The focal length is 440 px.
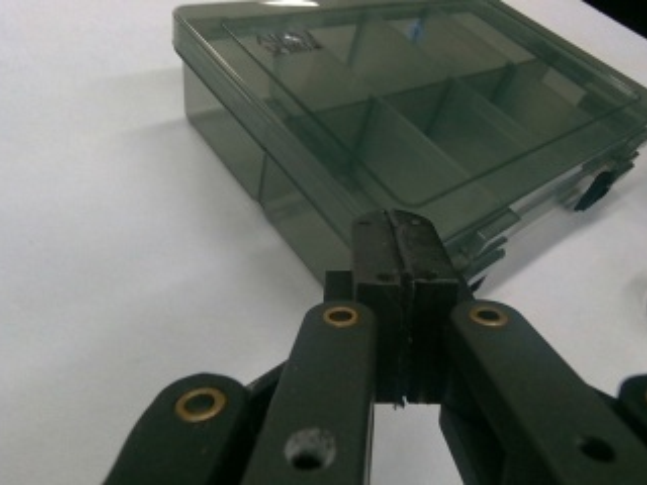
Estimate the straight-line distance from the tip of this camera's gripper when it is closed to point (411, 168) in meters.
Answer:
0.058

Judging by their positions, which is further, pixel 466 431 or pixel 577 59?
pixel 577 59

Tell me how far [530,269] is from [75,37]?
0.242 metres

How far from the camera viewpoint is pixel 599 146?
0.174m

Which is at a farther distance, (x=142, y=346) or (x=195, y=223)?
(x=195, y=223)

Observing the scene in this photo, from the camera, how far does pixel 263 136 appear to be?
5.66 inches

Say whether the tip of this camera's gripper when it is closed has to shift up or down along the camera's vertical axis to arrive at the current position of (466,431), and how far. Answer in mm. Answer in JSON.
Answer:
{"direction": "down", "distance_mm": 29}

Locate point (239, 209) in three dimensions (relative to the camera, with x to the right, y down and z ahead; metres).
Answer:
(-0.032, -0.013, 0.172)

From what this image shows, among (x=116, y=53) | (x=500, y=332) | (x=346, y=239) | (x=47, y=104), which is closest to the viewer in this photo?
(x=500, y=332)

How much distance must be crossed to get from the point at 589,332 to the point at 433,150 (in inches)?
3.85

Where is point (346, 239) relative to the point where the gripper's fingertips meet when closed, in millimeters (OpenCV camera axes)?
(-8, -3, 12)

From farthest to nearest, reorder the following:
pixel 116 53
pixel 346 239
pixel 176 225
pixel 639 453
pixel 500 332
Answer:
pixel 116 53 > pixel 176 225 > pixel 346 239 > pixel 500 332 > pixel 639 453

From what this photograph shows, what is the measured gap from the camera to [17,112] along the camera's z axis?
180 millimetres

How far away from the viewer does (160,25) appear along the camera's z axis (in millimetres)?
244

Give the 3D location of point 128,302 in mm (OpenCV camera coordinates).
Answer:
(-60, 19, 139)

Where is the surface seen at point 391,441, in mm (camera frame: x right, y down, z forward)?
(20, 59, 128)

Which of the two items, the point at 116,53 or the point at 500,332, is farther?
the point at 116,53

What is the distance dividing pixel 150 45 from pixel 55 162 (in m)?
0.097

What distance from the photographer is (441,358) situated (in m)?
0.077

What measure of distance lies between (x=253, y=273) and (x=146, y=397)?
0.051 m

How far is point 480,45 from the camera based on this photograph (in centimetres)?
22.3

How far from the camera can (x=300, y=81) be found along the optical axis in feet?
0.519

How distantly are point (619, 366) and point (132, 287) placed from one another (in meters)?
0.179

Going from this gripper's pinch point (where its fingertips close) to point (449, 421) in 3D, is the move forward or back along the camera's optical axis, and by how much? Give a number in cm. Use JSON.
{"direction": "back", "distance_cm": 3.5}

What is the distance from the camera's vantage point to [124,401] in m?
0.120

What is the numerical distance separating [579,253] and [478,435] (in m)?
0.166

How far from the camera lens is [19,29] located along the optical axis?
0.214 m
